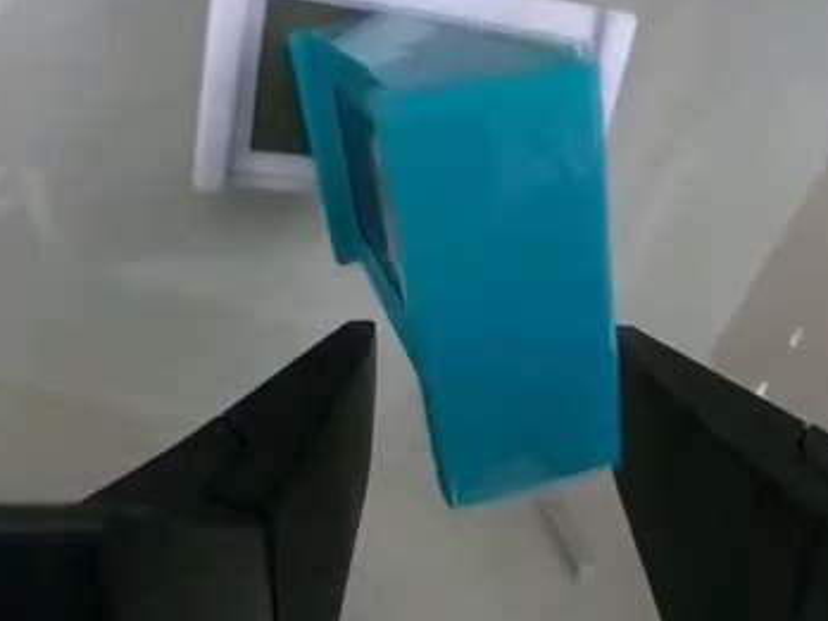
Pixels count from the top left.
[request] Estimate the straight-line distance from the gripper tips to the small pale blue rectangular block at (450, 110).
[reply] about 2.1 in
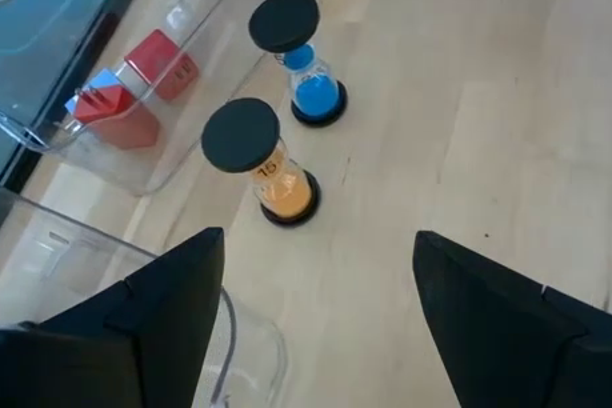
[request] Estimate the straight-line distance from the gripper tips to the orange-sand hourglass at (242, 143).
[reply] about 5.4 in
